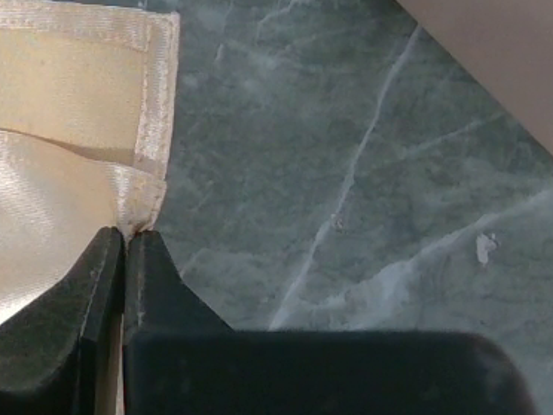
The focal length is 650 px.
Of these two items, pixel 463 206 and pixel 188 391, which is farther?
pixel 463 206

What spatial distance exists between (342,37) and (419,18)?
0.02 metres

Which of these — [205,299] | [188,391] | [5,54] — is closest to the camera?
[188,391]

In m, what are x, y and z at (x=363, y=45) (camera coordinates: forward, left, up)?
(0.197, -0.025, 0.048)

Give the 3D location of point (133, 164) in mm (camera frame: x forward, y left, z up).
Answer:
(177, 40, 12)

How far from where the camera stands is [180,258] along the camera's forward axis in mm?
188

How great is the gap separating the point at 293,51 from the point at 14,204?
0.09m

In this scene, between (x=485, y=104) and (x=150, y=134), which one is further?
(x=485, y=104)

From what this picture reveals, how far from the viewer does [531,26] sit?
0.15 m

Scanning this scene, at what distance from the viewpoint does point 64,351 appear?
77mm

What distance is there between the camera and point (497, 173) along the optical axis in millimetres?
214

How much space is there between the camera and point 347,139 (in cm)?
19.9

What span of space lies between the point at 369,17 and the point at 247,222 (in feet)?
0.23

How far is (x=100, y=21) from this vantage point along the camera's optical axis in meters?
0.17

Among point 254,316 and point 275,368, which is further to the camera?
point 254,316

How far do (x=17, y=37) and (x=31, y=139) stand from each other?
0.03 m

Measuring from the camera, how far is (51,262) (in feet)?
0.56

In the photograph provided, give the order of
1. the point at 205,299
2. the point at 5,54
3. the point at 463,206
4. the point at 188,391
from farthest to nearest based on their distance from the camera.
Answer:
1. the point at 463,206
2. the point at 205,299
3. the point at 5,54
4. the point at 188,391

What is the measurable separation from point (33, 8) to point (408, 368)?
0.534ft

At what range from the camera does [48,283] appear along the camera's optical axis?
0.17 metres

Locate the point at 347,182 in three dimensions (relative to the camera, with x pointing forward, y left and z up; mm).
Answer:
(200, -20, 8)

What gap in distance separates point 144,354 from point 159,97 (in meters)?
0.15

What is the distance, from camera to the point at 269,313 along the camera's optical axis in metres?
0.20
